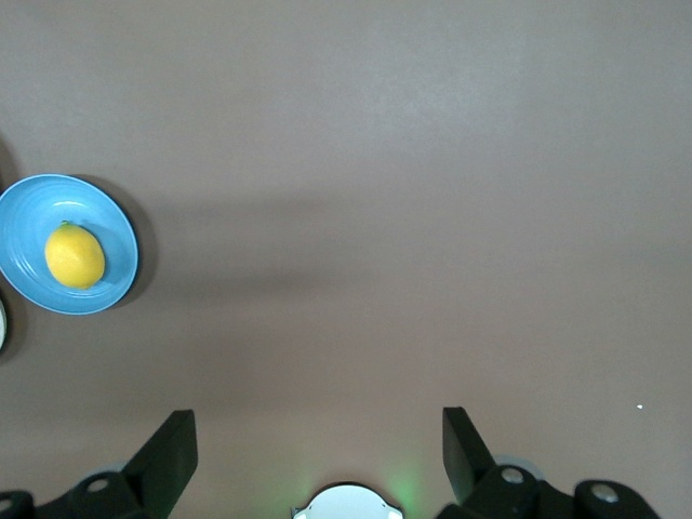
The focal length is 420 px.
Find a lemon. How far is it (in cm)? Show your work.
Location: (76, 258)
Opposite edges: (51, 234), (97, 280)
Size in the image = sqrt((97 - 51)^2 + (280 - 234)^2) = 65 px
Real size: about 8.1 cm
Depth = focal length * real size / size in the image = 420 * 8.1 / 65 = 52.3 cm
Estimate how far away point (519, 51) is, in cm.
52.2
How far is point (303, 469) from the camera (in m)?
0.698
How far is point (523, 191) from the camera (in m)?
0.571
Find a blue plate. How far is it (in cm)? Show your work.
Location: (39, 202)
Opposite edges: (69, 176), (69, 313)
Size in the image = 313 - 176 = 137 px
Real size: about 19.6 cm
Depth = focal length * real size / size in the image = 420 * 19.6 / 137 = 60.1 cm
